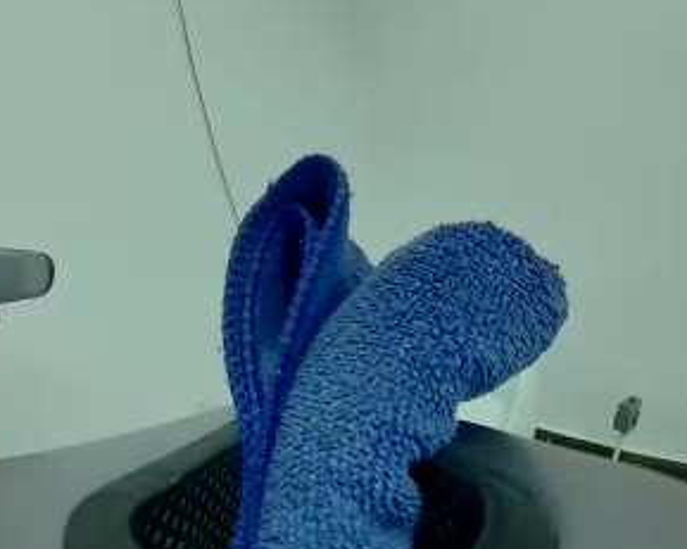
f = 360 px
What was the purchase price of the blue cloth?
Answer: The photo does not indicate this.
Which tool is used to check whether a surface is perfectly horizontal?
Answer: A spirit level.
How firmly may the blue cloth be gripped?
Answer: Firmly, as it is soft and unbreakable.
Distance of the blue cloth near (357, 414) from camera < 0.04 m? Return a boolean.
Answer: False
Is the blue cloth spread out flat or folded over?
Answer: The blue cloth is folded over.
